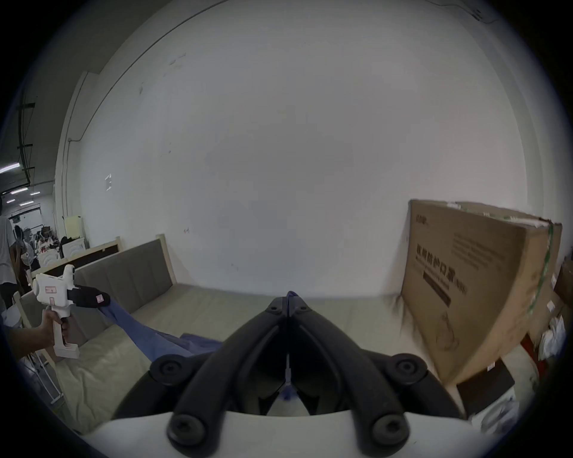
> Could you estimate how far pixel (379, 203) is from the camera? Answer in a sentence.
The camera is 69.1 cm from pixel (379, 203).
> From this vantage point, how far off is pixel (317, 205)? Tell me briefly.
Close to 75.7 cm.
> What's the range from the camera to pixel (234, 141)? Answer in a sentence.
I'd say 77.3 cm.
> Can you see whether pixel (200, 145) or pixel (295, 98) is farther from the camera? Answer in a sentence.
Pixel (200, 145) is the farther one.
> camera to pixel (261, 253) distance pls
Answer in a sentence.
Pixel (261, 253) sits about 86.6 cm away.
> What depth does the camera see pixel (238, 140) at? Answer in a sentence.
That's 76.8 cm.
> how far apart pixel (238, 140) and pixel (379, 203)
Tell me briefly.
Around 75.4 cm, point to point.
